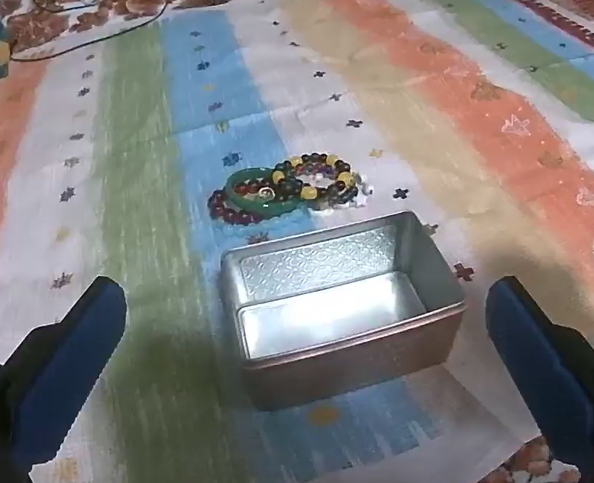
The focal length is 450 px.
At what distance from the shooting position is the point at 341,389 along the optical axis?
282mm

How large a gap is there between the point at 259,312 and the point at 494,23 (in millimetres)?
665

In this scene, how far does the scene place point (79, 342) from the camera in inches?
3.58

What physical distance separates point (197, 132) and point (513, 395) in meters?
0.417

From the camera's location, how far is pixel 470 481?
0.712 feet

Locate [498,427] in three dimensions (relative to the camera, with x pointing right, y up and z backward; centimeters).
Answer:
(12.1, -12.1, -24.0)

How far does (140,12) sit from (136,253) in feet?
2.030

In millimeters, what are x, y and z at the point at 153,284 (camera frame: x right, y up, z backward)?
(-117, -38, -355)

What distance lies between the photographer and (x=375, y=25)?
65.5 cm

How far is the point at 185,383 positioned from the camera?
0.296 meters

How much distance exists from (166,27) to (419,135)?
51.3cm

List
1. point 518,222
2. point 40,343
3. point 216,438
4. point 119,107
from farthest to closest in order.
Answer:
1. point 119,107
2. point 518,222
3. point 216,438
4. point 40,343

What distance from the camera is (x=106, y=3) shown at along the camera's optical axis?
784 millimetres

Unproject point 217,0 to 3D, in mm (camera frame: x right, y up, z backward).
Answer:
(-161, 470, -776)

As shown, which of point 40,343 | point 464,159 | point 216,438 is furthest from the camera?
point 464,159

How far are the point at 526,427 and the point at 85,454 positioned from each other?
0.926ft

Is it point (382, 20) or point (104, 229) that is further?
point (382, 20)

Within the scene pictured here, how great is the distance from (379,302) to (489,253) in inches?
4.13

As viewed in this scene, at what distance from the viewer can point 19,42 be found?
73.1 cm

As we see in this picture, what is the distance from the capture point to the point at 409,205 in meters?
0.399

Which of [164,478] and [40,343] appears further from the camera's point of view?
[164,478]

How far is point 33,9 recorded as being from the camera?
2.558 feet

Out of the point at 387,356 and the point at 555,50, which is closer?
the point at 387,356
